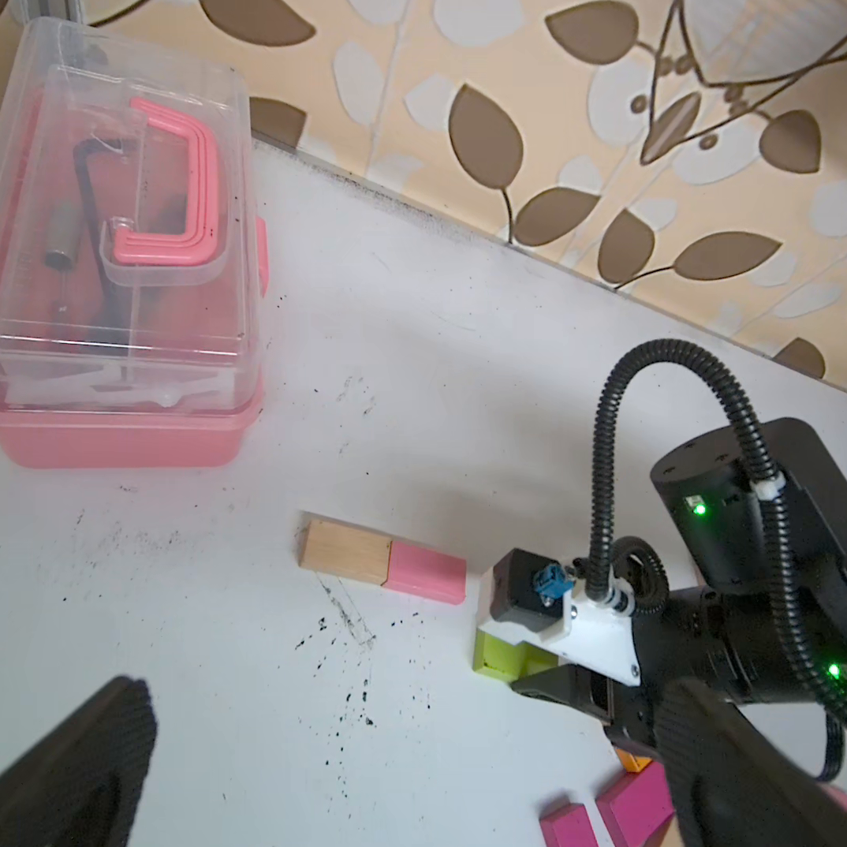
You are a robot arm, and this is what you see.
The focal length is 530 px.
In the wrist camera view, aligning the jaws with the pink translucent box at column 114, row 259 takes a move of 15.7 cm to the left and 2.7 cm up.
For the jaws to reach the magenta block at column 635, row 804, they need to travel 15.0 cm to the right, 29.2 cm down and 13.9 cm forward.
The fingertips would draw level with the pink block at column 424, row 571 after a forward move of 22.2 cm.
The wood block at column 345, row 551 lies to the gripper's left.
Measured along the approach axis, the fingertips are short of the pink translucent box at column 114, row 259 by 22.2 cm.
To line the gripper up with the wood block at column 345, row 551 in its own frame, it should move 4.4 cm to the left and 15.7 cm down.
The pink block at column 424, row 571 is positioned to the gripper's right.
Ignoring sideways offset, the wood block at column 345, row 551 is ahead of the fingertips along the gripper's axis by 21.7 cm.
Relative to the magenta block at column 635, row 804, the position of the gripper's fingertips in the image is higher.
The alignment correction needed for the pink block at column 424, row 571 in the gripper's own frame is 1.1 cm to the right and 17.8 cm down.
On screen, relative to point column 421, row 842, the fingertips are higher.
